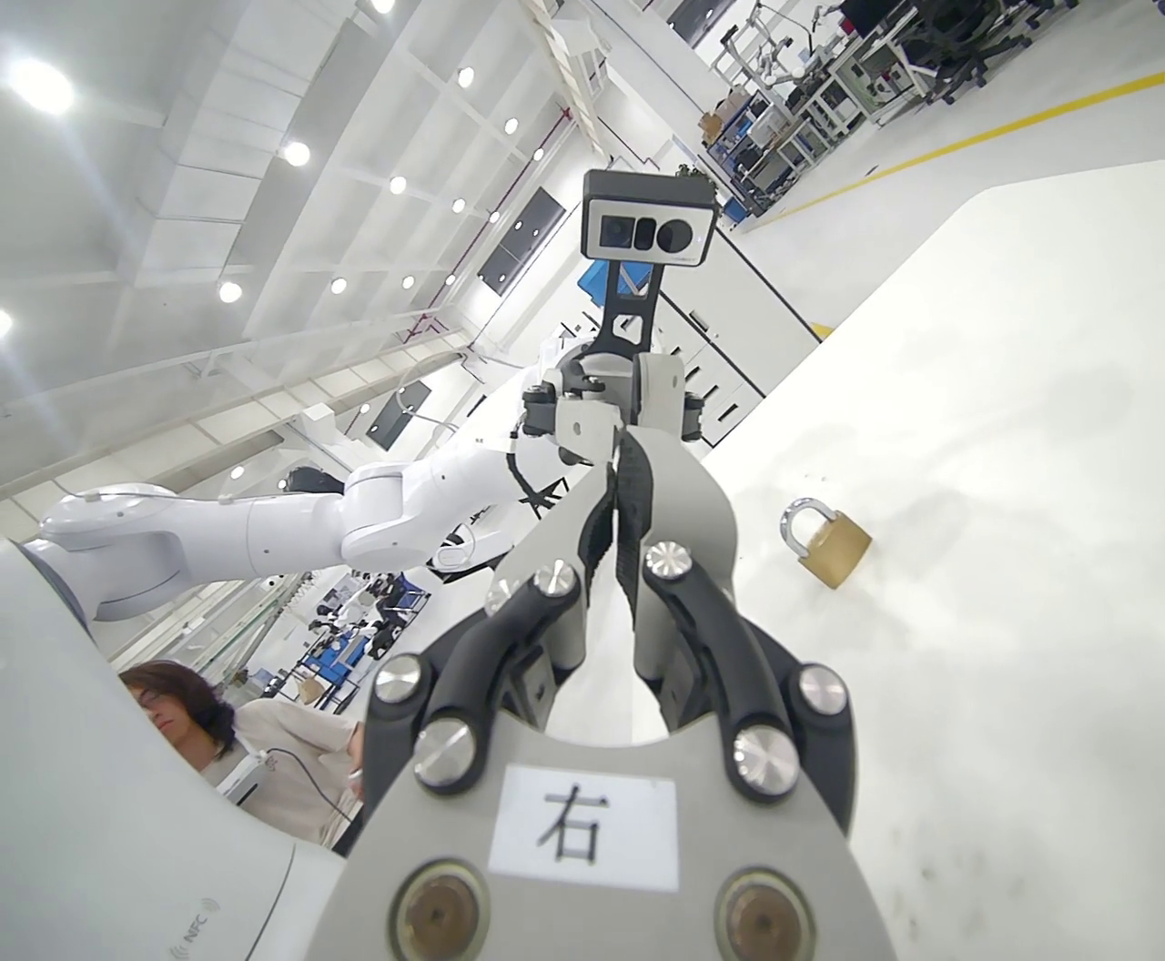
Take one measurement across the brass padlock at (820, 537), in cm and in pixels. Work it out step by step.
Actual size ≈ 4.3 cm
Opposite edges: (800, 563), (841, 512)
Apparent size = √((841 - 800)² + (563 - 512)²) = 65 px
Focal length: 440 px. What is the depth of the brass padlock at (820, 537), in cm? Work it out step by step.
Depth = focal length · actual size / apparent size = 440 · 4.3 / 65 = 29.1 cm
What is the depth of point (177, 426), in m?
3.810
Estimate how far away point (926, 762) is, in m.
0.180
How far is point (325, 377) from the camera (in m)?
5.218
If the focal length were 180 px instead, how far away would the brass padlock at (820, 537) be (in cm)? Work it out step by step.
Depth = focal length · actual size / apparent size = 180 · 4.3 / 65 = 11.9 cm
